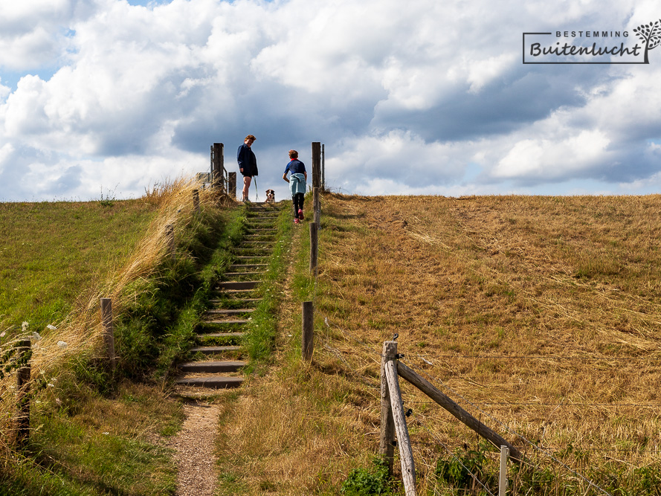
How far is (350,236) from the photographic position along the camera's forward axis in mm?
16005

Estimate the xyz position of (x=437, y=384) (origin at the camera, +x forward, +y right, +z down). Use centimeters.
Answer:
(823, 170, 218)

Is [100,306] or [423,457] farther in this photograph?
[100,306]

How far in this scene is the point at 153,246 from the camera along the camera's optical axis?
11805 millimetres

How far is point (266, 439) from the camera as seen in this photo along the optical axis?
653cm

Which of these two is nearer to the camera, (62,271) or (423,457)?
(423,457)

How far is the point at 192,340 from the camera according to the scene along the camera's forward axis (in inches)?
399

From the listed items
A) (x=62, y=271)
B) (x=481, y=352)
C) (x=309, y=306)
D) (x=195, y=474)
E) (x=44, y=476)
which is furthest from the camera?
(x=62, y=271)

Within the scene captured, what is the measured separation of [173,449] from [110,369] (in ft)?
6.92

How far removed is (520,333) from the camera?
1071 centimetres

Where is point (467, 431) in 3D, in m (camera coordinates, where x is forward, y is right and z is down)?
(6.05, 1.60, 2.15)

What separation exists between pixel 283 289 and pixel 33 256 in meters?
7.10

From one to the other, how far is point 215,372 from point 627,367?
24.7 ft

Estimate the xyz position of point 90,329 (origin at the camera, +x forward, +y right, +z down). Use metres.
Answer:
(8.21, -3.88, 1.32)

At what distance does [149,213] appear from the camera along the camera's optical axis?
17.8m

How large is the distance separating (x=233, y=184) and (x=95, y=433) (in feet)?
52.8

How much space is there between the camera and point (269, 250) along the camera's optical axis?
15263 millimetres

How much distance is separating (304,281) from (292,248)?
2.89m

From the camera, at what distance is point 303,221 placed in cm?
1723

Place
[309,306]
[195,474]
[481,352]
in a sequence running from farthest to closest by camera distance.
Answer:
[481,352] > [309,306] > [195,474]

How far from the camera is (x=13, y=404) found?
521 cm

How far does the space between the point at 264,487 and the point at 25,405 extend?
2.72 m

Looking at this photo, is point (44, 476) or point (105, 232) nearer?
point (44, 476)
